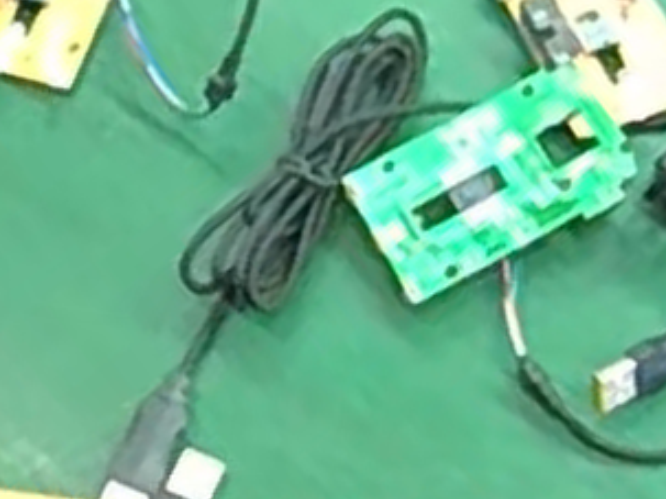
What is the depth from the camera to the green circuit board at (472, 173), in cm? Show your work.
Edge pixels: (375, 248), (614, 120)
Actual size across the line of sight ≈ 8.0 cm
Size in the image = √((614 - 375)² + (248 - 120)²) = 271 px
Focal length ≈ 1630 px
Distance = focal length × actual size / size in the image = 1630 × 8.0 / 271 = 48.1 cm
